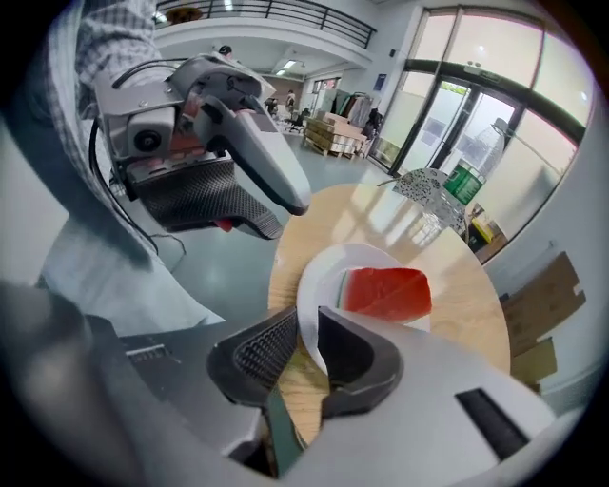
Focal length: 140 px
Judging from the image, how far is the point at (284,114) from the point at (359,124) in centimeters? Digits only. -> 293
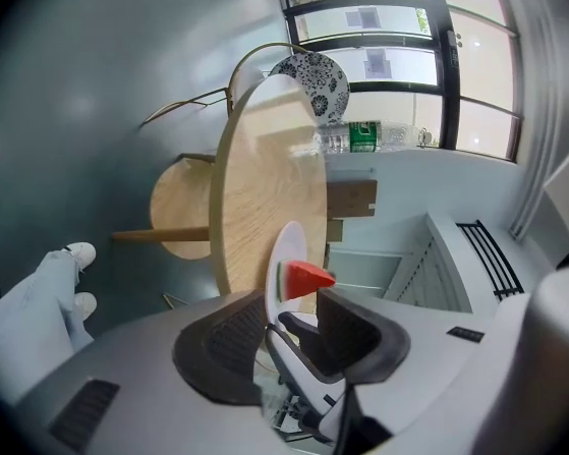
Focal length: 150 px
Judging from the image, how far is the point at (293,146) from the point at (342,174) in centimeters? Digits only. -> 245
